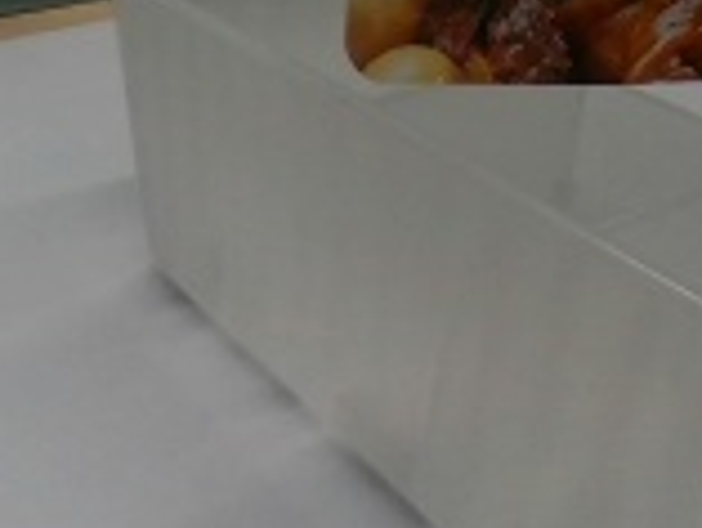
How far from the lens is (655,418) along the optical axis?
0.495 ft

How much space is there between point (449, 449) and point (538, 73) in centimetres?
10.0

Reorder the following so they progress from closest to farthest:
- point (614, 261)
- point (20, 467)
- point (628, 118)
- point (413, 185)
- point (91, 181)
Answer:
point (614, 261) → point (413, 185) → point (20, 467) → point (628, 118) → point (91, 181)

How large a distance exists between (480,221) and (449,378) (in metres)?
0.04

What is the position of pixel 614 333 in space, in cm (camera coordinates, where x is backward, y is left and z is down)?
(-15.2, -3.9, 1.1)

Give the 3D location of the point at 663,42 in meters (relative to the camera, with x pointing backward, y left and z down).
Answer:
(-0.248, -0.073, -0.052)

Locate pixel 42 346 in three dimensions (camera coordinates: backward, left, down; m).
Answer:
(-0.261, 0.086, 0.023)

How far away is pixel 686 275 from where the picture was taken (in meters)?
0.25

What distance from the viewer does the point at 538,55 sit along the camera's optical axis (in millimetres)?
246

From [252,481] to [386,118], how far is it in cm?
9.5

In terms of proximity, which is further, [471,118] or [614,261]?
[471,118]

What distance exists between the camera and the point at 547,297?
0.16 meters

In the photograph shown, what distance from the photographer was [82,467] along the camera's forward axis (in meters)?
0.22

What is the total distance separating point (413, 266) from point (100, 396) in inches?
4.03

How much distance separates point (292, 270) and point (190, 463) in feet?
0.17

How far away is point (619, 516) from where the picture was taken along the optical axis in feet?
0.54

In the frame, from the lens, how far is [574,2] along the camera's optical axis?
0.24 metres

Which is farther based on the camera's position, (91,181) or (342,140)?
(91,181)

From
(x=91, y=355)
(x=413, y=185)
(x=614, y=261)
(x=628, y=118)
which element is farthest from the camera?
(x=628, y=118)

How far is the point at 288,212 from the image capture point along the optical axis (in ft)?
0.71

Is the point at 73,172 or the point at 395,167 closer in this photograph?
the point at 395,167

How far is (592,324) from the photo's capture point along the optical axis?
15.5cm
